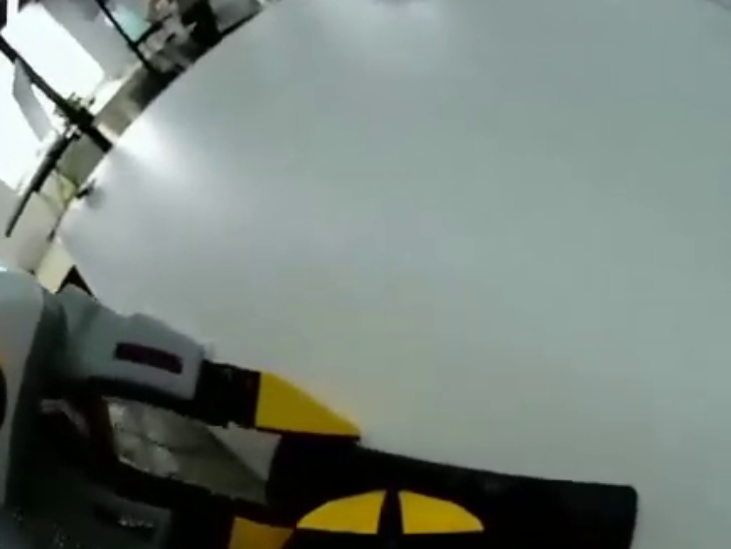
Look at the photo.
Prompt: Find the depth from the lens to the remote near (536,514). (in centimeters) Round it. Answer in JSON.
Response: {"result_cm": 9}

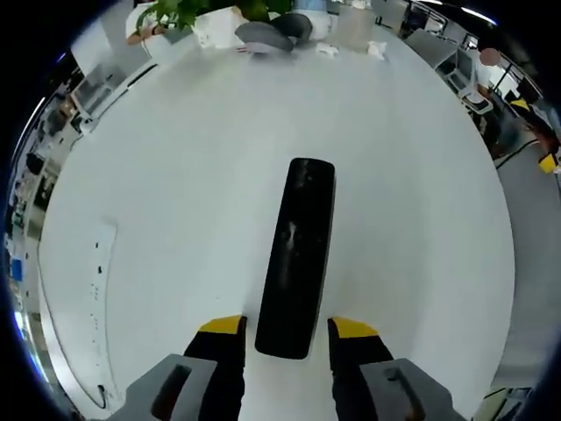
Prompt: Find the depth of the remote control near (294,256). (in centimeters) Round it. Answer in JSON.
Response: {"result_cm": 11}

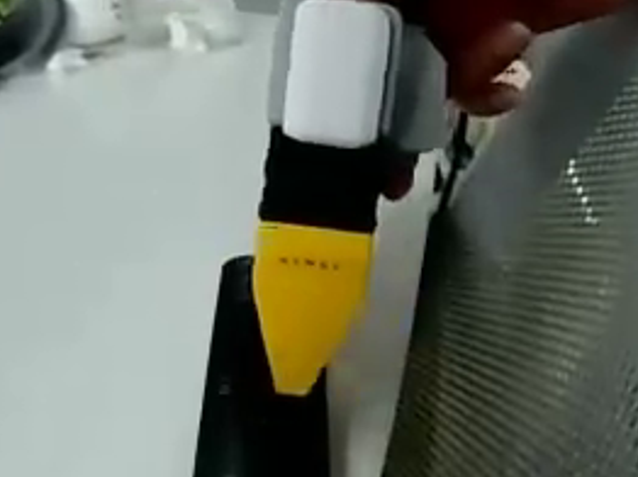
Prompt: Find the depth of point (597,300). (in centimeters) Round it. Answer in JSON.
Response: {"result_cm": 13}

